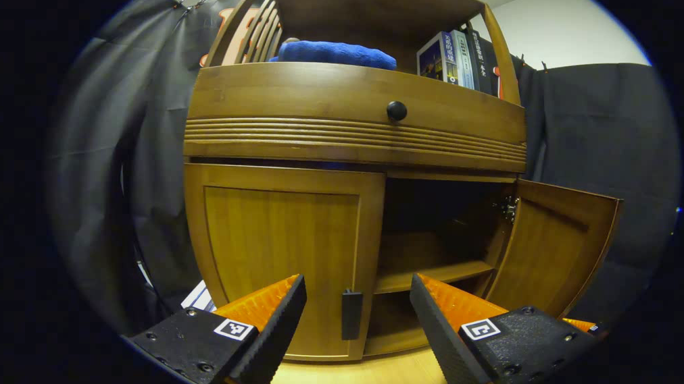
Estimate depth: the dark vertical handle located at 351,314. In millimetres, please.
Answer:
290 mm.
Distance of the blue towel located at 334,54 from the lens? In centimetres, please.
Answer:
24.6 cm.
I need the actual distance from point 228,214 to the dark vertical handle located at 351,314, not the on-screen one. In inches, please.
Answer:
9.7 in.
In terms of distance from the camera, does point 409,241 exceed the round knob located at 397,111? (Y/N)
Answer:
Y.
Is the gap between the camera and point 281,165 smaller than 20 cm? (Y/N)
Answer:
N.
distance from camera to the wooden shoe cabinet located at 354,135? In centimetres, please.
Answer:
25.3 cm.
